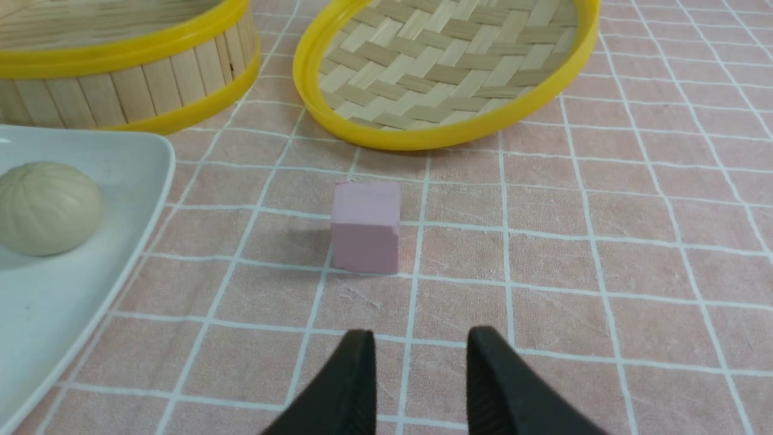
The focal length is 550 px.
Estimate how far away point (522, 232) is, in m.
0.313
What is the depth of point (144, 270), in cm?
29.0
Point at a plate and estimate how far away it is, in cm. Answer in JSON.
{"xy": [139, 182], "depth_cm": 32.6}
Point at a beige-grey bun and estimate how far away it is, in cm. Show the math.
Position in the image: (47, 207)
Edges: (51, 162), (51, 255)
Span in the image = 255 − 162 = 93 px
Actual span ≈ 4.8 cm
Distance from the camera = focal length × actual span / span in the image = 550 × 4.8 / 93 = 28.4 cm
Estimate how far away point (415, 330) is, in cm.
26.3
